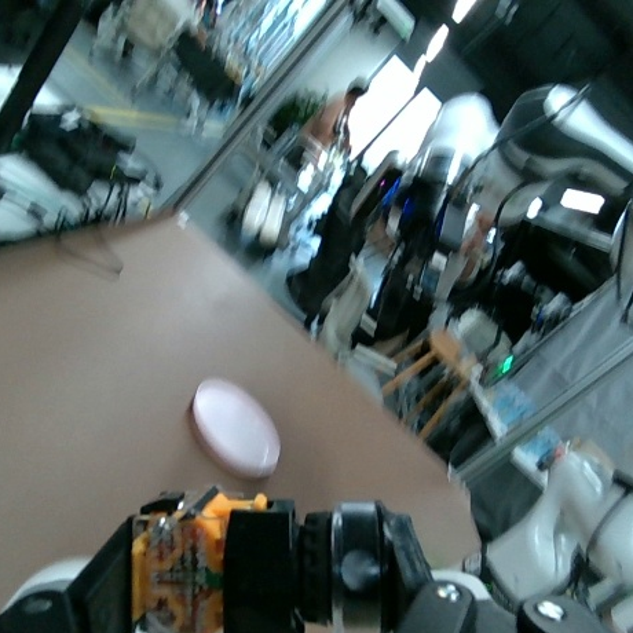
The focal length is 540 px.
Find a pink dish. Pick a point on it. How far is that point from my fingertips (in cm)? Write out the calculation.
Where the fingertips would meet: pixel (265, 537), depth: about 16.4 cm
Pink dish: pixel (234, 430), depth: about 92.9 cm
Forward = object depth - fingertip depth = 92.9 - 16.4 = 76.5 cm
Right of the fingertips: about -10.1 cm
Down from the fingertips: about 10.1 cm
Straight-line distance = sqrt(forward^2 + right^2 + down^2) = sqrt(76.5^2 + (-10.1)^2 + 10.1^2) = 77.8 cm
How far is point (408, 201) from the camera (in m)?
0.713
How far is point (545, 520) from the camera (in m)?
0.914
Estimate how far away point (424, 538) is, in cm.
120.7
